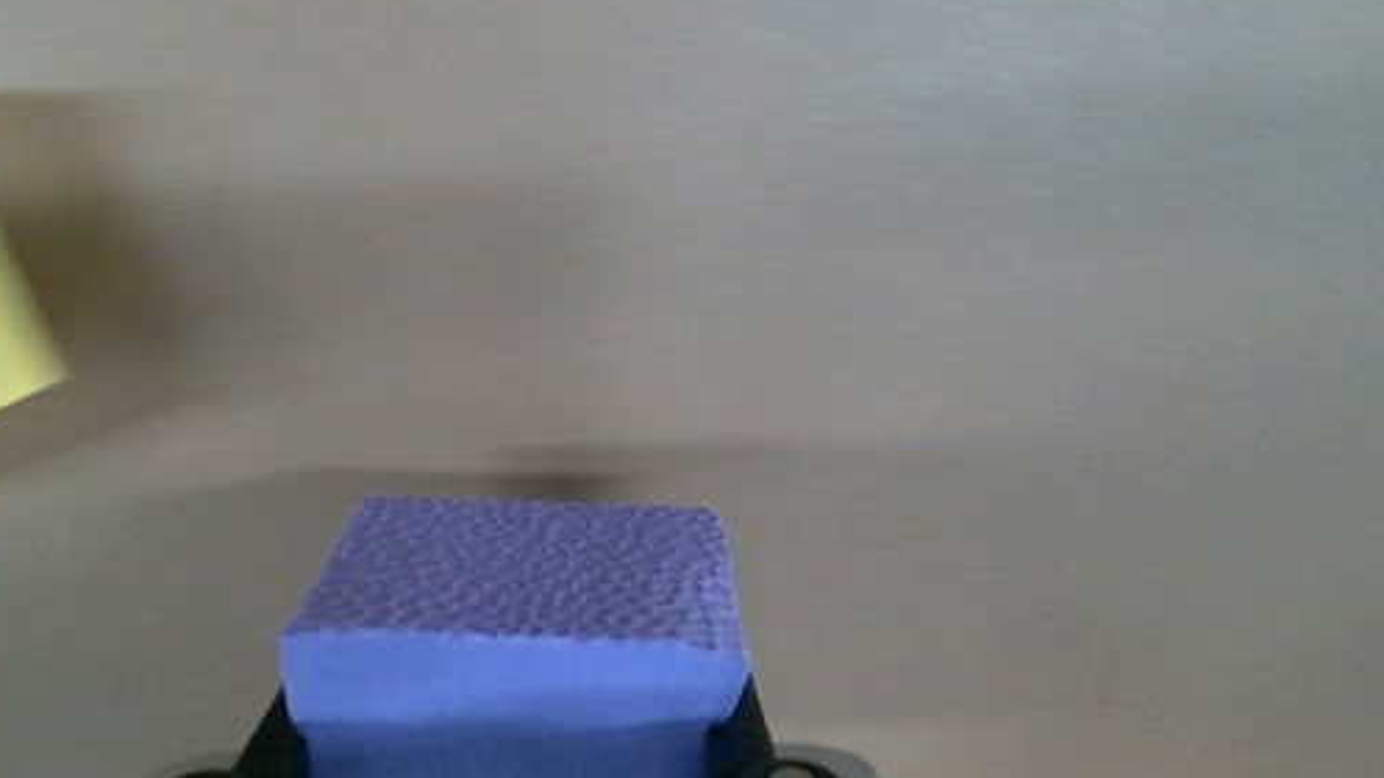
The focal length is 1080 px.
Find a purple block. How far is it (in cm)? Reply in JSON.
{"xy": [509, 671], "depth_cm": 12.7}
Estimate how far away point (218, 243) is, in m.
0.21
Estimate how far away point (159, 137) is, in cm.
20.9
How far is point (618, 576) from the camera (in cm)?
15.0
